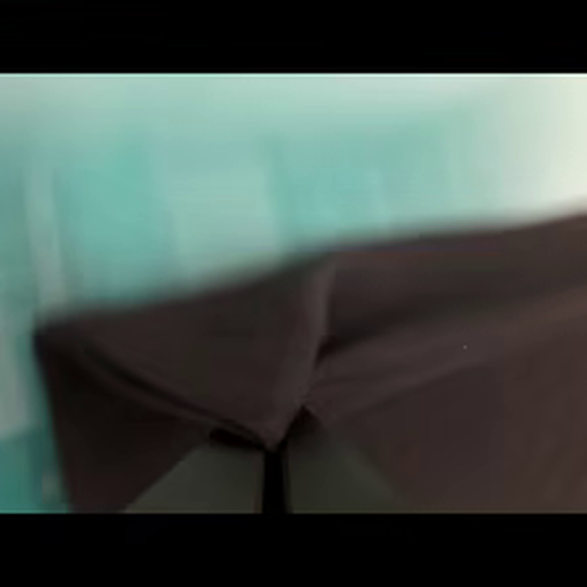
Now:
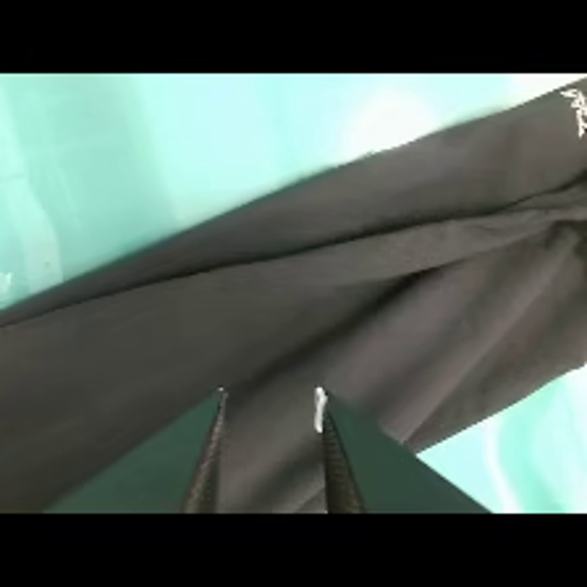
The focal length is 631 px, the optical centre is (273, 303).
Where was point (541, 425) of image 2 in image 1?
out of view
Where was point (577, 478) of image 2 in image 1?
out of view
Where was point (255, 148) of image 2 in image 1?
out of view
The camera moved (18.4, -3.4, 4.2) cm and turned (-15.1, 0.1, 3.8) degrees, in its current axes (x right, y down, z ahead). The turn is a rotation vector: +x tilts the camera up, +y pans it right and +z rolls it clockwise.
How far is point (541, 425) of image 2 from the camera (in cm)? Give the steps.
Same point in image 1: out of view, so can't triangulate
Depth by eye ≈ 40.1 cm
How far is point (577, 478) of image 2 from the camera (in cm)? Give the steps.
Same point in image 1: out of view, so can't triangulate
Depth by eye ≈ 42.0 cm
